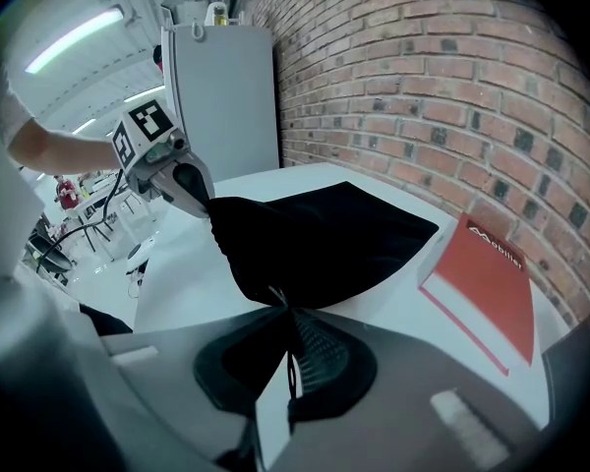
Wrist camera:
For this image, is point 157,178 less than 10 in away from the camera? Yes
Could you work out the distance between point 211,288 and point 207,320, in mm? 38 mm
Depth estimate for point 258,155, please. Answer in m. 0.776 m
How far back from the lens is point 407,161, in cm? 32.5 cm
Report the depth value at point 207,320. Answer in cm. 12.3 cm
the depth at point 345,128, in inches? 17.9 in
